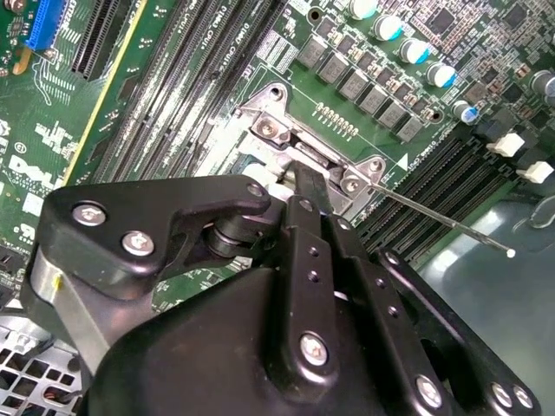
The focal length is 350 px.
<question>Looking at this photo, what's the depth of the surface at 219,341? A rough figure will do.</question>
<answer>around 7 cm</answer>
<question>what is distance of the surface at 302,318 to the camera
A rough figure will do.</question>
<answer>around 7 cm</answer>
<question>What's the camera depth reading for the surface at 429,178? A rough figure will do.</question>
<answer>around 16 cm</answer>
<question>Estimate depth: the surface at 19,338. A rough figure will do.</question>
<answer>around 24 cm</answer>
